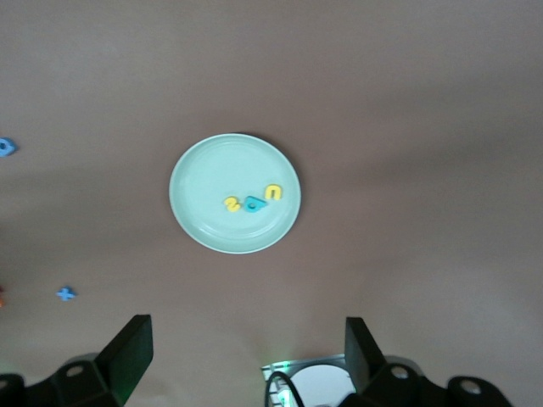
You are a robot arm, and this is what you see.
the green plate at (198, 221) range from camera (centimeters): 54
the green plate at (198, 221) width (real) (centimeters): 20
